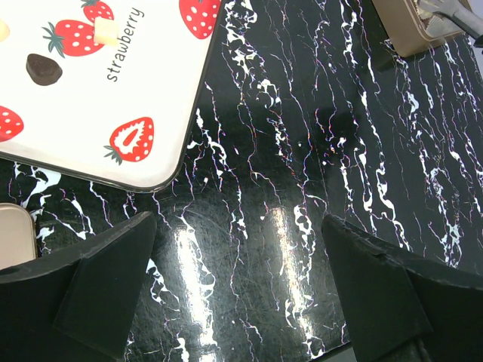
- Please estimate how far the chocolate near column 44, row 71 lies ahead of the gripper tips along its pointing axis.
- 21.5 cm.
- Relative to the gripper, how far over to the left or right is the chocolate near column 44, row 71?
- 21.5 cm to the left.
